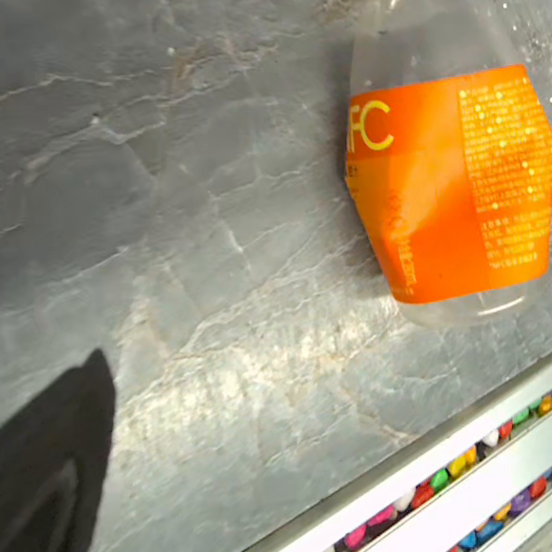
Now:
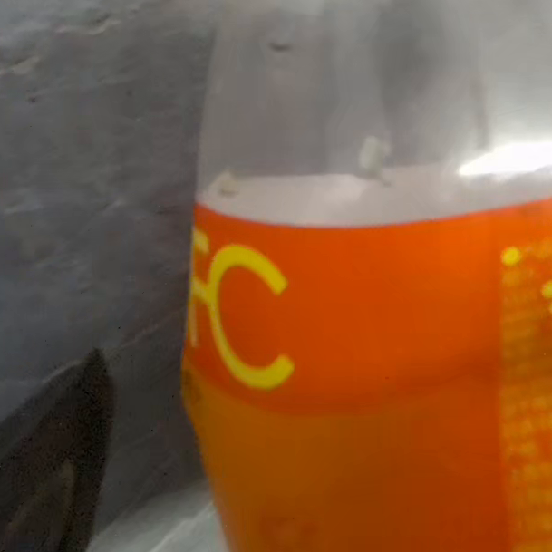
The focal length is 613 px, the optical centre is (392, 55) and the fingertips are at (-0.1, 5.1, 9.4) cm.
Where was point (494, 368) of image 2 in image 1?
[462, 140]
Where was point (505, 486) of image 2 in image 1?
[471, 186]
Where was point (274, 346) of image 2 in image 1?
[386, 132]
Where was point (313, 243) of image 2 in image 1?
[397, 93]
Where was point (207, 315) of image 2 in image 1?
[358, 133]
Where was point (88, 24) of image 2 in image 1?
[294, 34]
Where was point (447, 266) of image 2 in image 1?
[441, 98]
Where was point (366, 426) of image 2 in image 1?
[421, 161]
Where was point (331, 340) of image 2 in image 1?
[405, 126]
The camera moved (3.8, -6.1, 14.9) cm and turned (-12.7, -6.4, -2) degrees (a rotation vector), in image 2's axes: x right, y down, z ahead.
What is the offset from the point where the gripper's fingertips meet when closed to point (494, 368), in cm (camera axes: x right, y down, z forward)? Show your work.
Match in image 1: (462, 140)
Lens distortion: small
Corrected for the turn = (462, 140) rotated by (12.7, 6.4, 2) degrees = (531, 7)
Shift in y = 7 - 368 = -361 px
Pixels from centre = 7 - 55 = -48 px
Depth = (focal length * move down - pixels from centre * move ahead) / shift = (613 * (-6.1) - (-48) * 14.9) / (-361) = (-3739.3 - (-715.2)) / (-361) = -3024.1 / (-361) = 8.4 cm
Right of the camera ~ 1.4 cm
Down from the camera ~ 4.0 cm
From the fingertips = (right, down, depth) - fingertips = (1.4, 4.0, 8.4) - (-0.1, 5.1, 9.4) = (1.5, -1.1, -1.0) cm
Between the fingers? maybe
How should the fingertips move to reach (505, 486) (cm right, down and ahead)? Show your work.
Match in image 1: (471, 186)
Lens distortion: small
Corrected for the turn = (471, 186) rotated by (12.7, 6.4, 2) degrees = (537, 53)
Shift in y = 53 - 486 = -433 px
Pixels from centre = 53 - 55 = -2 px
Depth = (focal length * move down - pixels from centre * move ahead) / shift = (613 * (-6.1) - (-2) * 14.9) / (-433) = (-3739.3 - (-29.8)) / (-433) = -3709.5 / (-433) = 8.6 cm
Right of the camera ~ 1.6 cm
Down from the camera ~ 5.6 cm
From the fingertips = (right, down, depth) - fingertips = (1.6, 5.6, 8.6) - (-0.1, 5.1, 9.4) = (1.7, 0.5, -0.8) cm
Between the fingers? yes
